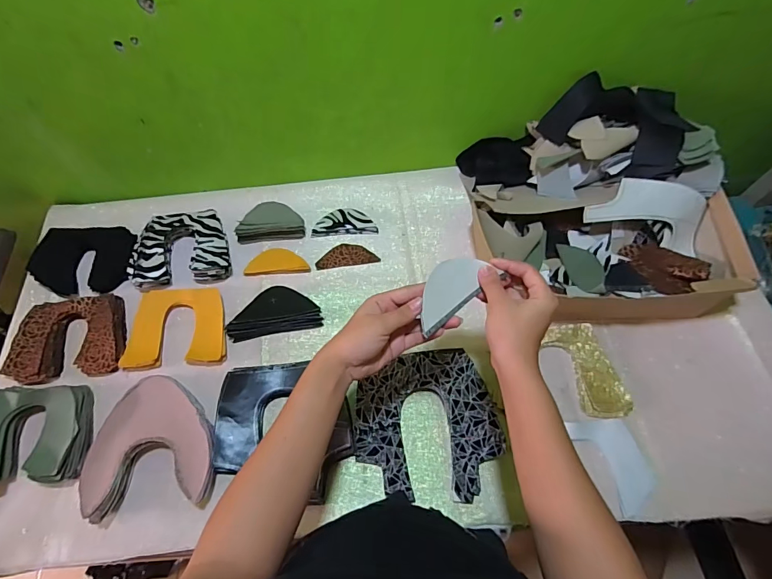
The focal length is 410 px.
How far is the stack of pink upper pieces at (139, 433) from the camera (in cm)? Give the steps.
Edge pixels: (175, 379), (90, 522)
Actual size ~ 22.7 cm
Size in pixels = sqrt((175 - 90)**2 + (522 - 379)**2) = 166 px
Depth = focal length * actual size / size in pixels = 410 * 22.7 / 166 = 56.1 cm
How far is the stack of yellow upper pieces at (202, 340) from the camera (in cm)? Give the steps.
Edge pixels: (122, 355), (226, 354)
Actual size ~ 16.3 cm
Size in pixels = sqrt((226 - 122)**2 + (355 - 354)**2) = 104 px
Depth = focal length * actual size / size in pixels = 410 * 16.3 / 104 = 64.3 cm
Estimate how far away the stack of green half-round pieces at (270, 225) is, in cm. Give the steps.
Edge pixels: (234, 231), (305, 224)
Actual size ~ 12.7 cm
Size in pixels = sqrt((305 - 234)**2 + (231 - 224)**2) = 71 px
Depth = focal length * actual size / size in pixels = 410 * 12.7 / 71 = 73.3 cm
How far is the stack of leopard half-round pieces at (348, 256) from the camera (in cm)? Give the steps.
Edge pixels: (315, 265), (379, 257)
Actual size ~ 11.2 cm
Size in pixels = sqrt((379 - 315)**2 + (265 - 257)**2) = 64 px
Depth = focal length * actual size / size in pixels = 410 * 11.2 / 64 = 71.8 cm
